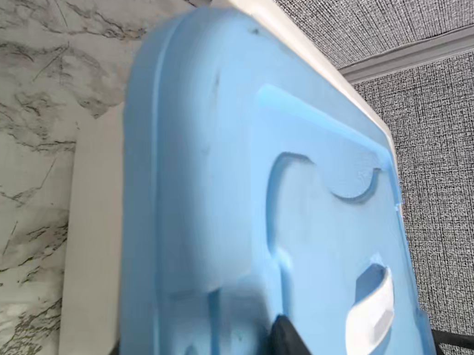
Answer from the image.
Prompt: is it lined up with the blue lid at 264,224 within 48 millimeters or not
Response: yes

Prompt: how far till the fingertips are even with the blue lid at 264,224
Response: Looks like 19 millimeters.

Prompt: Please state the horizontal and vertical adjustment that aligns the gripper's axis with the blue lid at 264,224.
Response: It's 20 millimeters to the right and 26 millimeters up.

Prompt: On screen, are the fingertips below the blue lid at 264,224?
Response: Yes.

